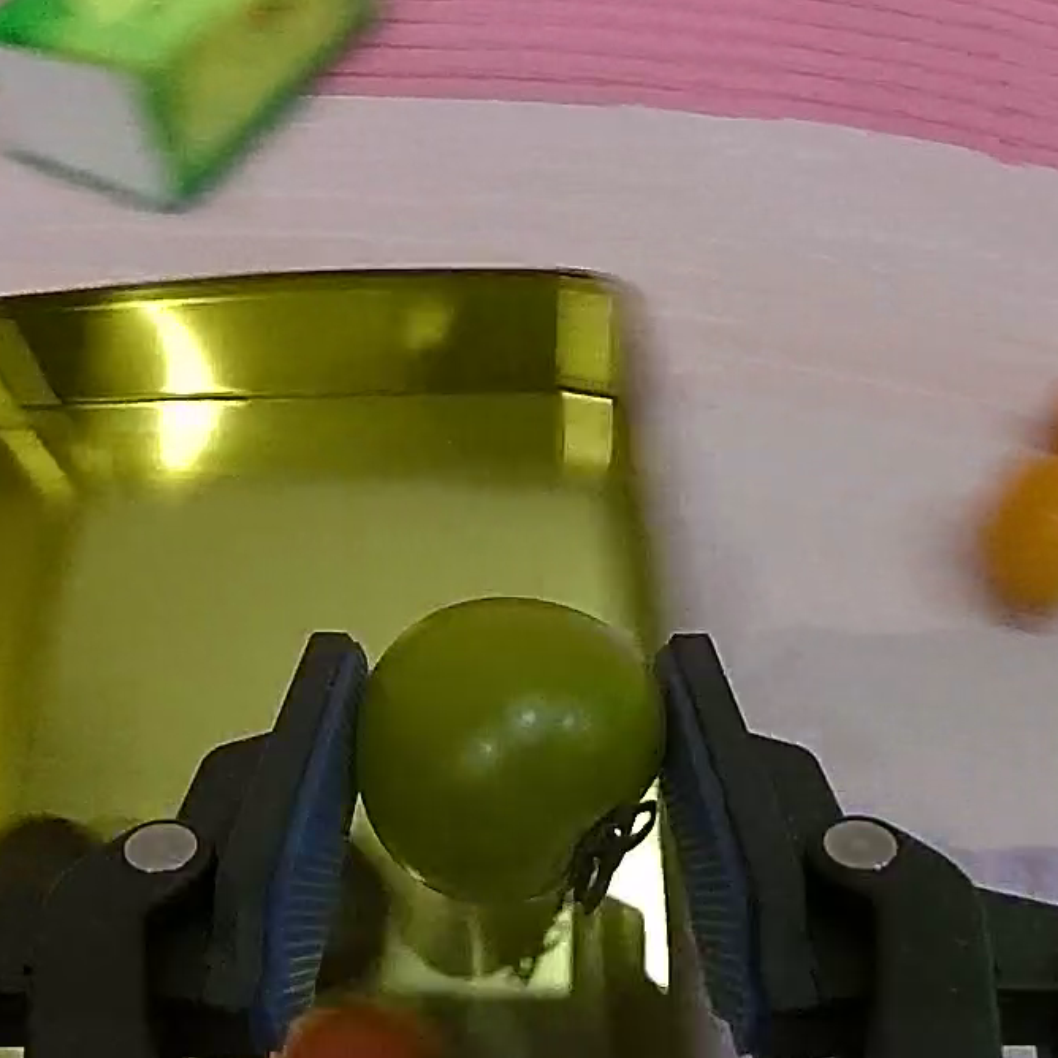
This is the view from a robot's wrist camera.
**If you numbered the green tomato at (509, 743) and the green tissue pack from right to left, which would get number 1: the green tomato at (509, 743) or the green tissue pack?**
the green tomato

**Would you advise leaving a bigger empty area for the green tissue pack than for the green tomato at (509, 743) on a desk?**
yes

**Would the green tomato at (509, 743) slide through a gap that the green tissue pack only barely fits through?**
yes

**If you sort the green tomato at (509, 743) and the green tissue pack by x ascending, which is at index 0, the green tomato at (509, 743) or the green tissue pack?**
the green tissue pack

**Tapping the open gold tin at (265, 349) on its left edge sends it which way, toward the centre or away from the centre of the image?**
toward the centre

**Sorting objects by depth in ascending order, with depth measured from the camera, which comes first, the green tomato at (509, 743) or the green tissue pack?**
the green tomato

